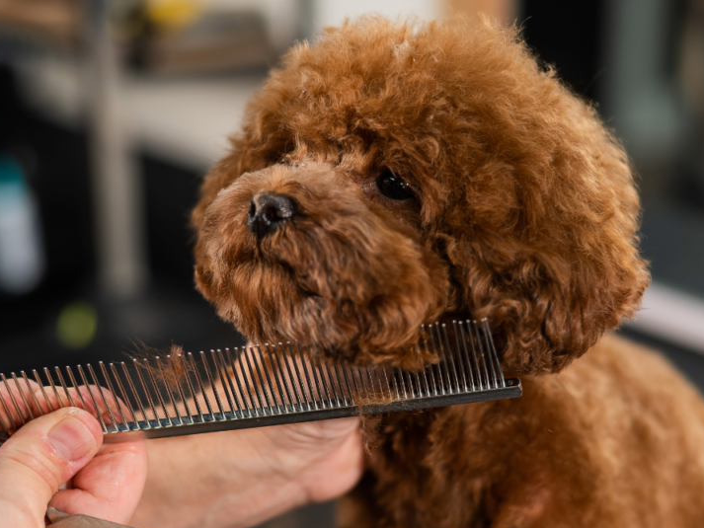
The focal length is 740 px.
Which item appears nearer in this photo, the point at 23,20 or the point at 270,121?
the point at 270,121

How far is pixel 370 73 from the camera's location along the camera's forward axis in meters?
0.65

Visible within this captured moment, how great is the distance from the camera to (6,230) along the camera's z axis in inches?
90.4

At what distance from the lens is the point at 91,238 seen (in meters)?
2.60

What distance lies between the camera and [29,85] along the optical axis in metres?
3.08

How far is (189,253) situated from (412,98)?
185 centimetres

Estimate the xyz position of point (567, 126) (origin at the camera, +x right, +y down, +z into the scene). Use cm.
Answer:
(19, -12, 66)

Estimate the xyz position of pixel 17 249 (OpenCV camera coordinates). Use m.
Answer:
(-1.06, -0.05, 2.31)

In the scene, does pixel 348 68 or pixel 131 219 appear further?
pixel 131 219

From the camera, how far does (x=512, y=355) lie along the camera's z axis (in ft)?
2.09

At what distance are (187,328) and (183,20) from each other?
3.51 ft

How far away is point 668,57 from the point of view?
6.36 ft

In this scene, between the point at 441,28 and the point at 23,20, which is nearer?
the point at 441,28

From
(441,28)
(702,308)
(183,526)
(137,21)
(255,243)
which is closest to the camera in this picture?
(255,243)

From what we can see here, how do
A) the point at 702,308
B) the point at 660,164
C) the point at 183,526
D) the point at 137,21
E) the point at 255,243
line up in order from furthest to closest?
the point at 137,21
the point at 660,164
the point at 702,308
the point at 183,526
the point at 255,243

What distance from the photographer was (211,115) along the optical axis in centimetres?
246

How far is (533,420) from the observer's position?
2.30ft

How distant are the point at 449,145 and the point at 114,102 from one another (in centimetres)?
176

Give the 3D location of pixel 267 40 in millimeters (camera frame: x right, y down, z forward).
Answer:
(-272, -714, 2354)

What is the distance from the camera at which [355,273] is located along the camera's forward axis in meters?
0.57

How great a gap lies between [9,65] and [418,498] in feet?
9.36

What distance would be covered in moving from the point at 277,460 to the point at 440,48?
485 mm

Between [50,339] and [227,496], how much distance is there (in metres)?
1.38
